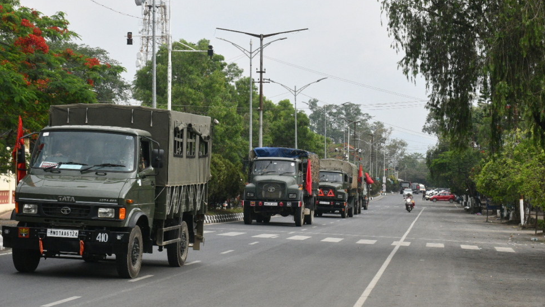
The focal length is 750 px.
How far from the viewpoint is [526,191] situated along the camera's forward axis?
98.4ft

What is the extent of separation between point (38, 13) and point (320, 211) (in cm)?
2627

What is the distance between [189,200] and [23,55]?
10390mm

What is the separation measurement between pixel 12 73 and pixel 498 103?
13419 millimetres

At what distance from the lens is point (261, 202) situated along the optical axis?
3221 cm

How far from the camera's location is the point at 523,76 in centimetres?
1814

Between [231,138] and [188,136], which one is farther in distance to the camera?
[231,138]

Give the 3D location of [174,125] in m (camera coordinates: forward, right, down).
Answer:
(14.15, -1.86, -0.53)

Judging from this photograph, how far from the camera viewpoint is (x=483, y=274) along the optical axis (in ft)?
52.5

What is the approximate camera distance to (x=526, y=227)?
4131cm

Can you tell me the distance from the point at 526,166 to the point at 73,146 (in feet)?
68.9

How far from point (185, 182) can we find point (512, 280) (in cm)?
689

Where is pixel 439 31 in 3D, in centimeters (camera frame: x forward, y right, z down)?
(2028, 457, -332)

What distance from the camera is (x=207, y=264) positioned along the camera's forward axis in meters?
15.9

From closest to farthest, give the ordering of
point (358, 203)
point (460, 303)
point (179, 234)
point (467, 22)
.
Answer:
point (460, 303), point (179, 234), point (467, 22), point (358, 203)

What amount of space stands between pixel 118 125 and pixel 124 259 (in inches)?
104

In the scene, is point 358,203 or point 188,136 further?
point 358,203

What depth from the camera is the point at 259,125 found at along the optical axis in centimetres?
4519

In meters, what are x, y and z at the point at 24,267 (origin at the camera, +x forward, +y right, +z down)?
(12.93, -4.23, 1.96)

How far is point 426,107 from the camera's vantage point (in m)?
21.3

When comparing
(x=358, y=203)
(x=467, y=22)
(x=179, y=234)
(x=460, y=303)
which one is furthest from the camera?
(x=358, y=203)

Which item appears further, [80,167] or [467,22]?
[467,22]

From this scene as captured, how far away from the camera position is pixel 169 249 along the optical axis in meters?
15.0
